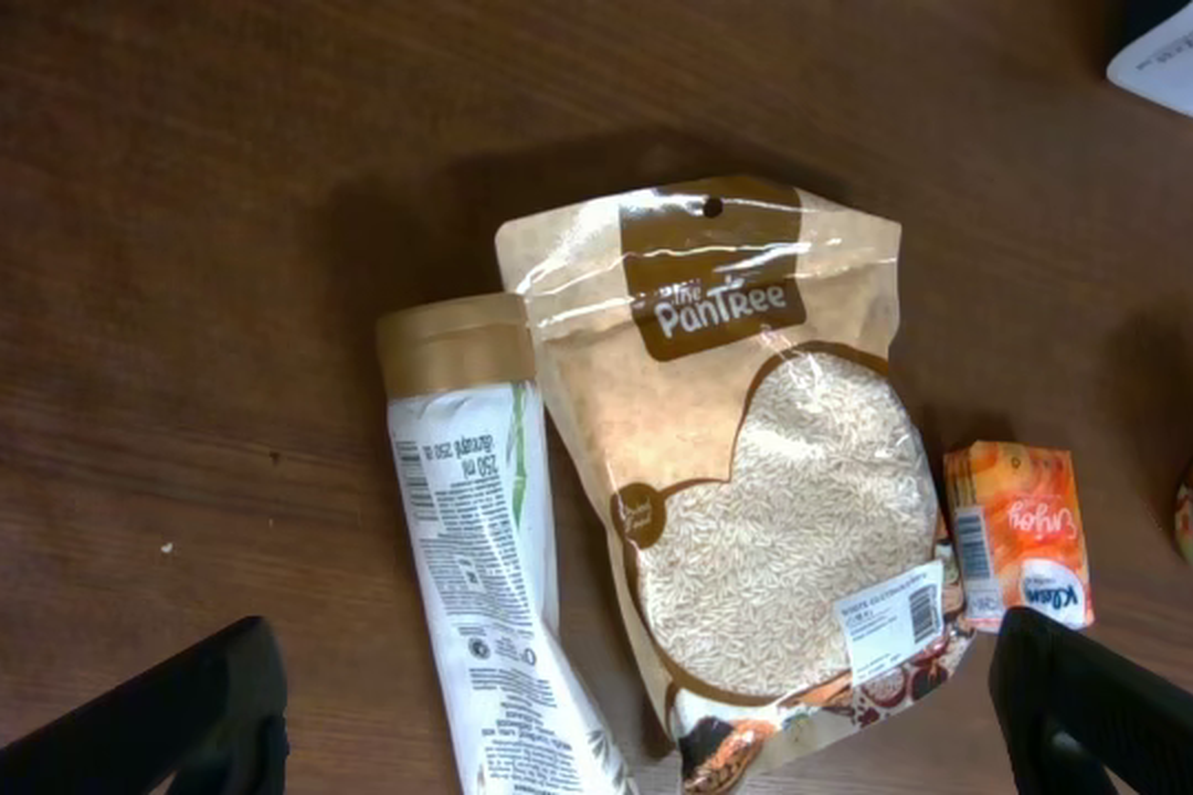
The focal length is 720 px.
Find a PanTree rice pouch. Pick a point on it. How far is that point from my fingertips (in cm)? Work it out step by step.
Where the fingertips would meet: pixel (635, 653), depth: about 9.5 cm
PanTree rice pouch: pixel (708, 288), depth: about 27.3 cm
Ahead = object depth - fingertip depth = 27.3 - 9.5 = 17.8 cm
Right of the fingertips: about 2.6 cm
Down from the fingertips: about -7.6 cm
Distance = sqrt(ahead^2 + right^2 + down^2) = sqrt(17.8^2 + 2.6^2 + (-7.6)^2) = 19.5 cm
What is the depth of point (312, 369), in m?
0.243
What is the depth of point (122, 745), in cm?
6.6
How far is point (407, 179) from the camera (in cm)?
25.3
